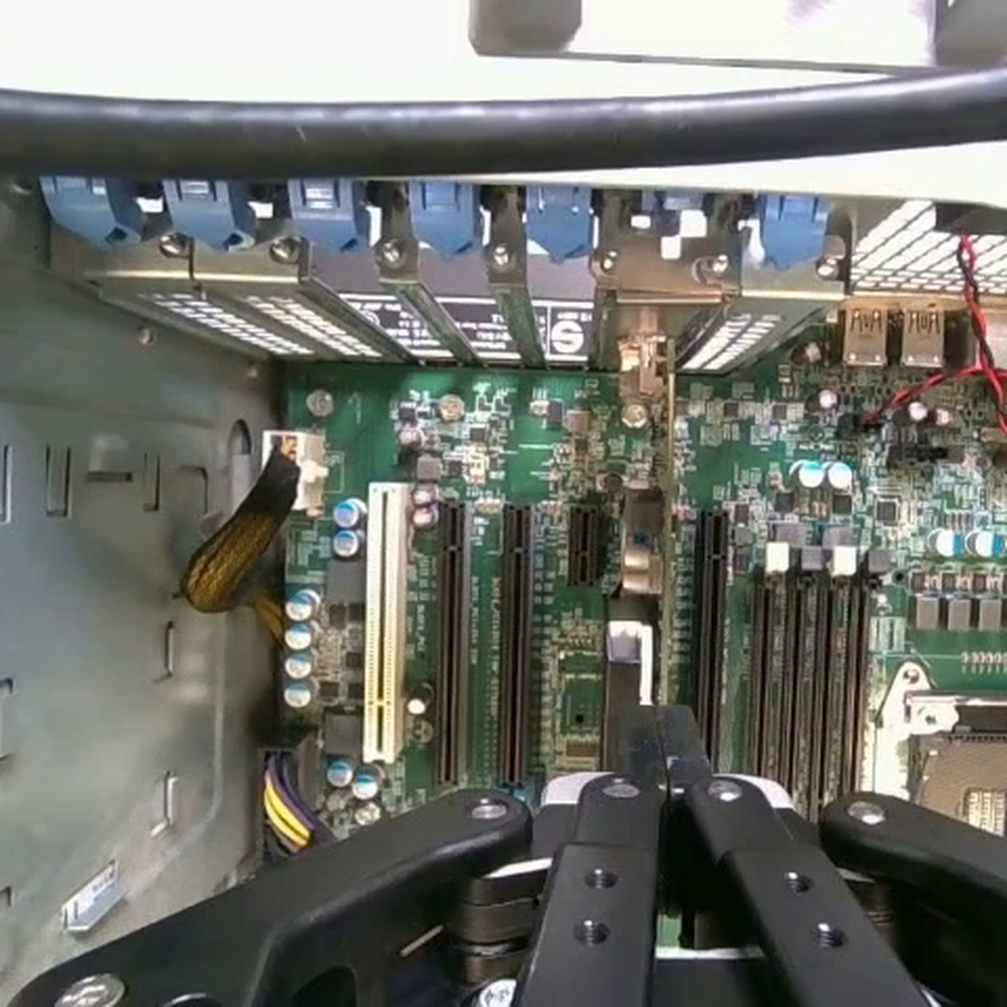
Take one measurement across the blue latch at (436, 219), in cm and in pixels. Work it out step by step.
Real size: about 1.1 cm
Opposite edges: (412, 219), (479, 219)
Apparent size = 479 - 412 = 67 px
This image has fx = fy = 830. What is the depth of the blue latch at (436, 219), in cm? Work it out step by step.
Distance = focal length * real size / apparent size = 830 * 1.1 / 67 = 13.6 cm
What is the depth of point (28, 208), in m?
0.14
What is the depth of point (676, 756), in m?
0.13
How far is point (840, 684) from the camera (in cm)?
26.6
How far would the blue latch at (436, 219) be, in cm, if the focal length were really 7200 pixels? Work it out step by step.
Distance = focal length * real size / apparent size = 7200 * 1.1 / 67 = 118.2 cm
